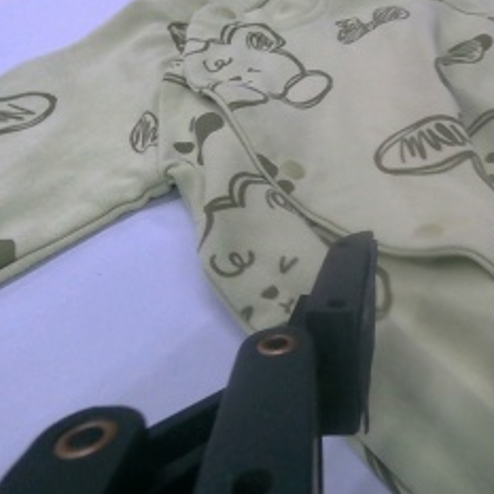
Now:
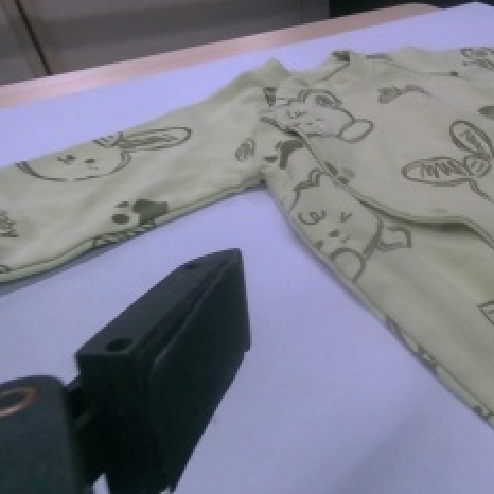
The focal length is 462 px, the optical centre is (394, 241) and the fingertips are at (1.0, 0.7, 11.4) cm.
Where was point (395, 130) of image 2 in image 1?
[363, 89]
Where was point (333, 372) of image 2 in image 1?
out of view
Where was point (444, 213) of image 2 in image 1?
[436, 236]
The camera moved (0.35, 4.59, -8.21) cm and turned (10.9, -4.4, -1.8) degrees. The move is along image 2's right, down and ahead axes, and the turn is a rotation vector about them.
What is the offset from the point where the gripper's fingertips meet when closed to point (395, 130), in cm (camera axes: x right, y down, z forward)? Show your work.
Same point in image 1: (363, 89)
Lens distortion: small
With the camera's turn undone = (363, 89) rotated by (-10.9, 4.4, 1.8) degrees = (402, 182)
Parallax in y = 182 - 130 = 52 px
Pixels from centre = 182 - 241 = -59 px
Depth = (focal length * move down - pixels from centre * move ahead) / parallax = (462 * 4.59 - (-59) * (-8.21)) / 52 = (2120.58 - 484.39) / 52 = 1636.19 / 52 = 31.5 cm
Right of the camera = (x - centre x) * depth / focal length = (395 - 394) * 31.5 / 462 = 0.1 cm
Down from the camera = (y - centre y) * depth / focal length = (130 - 241) * 31.5 / 462 = -7.6 cm
Offset = (right, down, depth) - fingertips = (0.1, -7.6, 31.5) - (1.0, 0.7, 11.4) = (-0.9, -8.3, 20.1) cm
Between the fingers? no
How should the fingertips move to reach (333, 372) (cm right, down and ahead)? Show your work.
Same point in image 1: out of view, so can't triangulate
Estimated depth ~ 17.6 cm
Right of the camera = (x - centre x) * depth / focal length = (333 - 394) * 17.6 / 462 = -2.3 cm
Down from the camera = (y - centre y) * depth / focal length = (372 - 241) * 17.6 / 462 = 5.0 cm
Offset = (right, down, depth) - fingertips = (-2.3, 5.0, 17.6) - (1.0, 0.7, 11.4) = (-3.3, 4.3, 6.2) cm
Between the fingers? no
